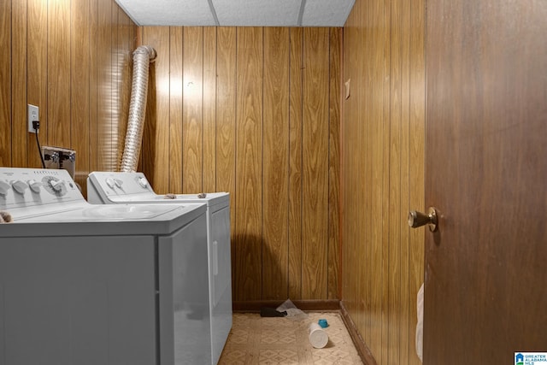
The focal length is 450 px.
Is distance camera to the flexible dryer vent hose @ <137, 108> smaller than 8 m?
Yep.
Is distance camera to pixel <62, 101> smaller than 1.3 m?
Nope.
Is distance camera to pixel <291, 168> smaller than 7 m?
Yep.
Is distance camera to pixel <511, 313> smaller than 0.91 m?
Nope.
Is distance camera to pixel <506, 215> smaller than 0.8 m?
Nope.
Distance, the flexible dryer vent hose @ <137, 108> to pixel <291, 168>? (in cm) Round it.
126 cm.
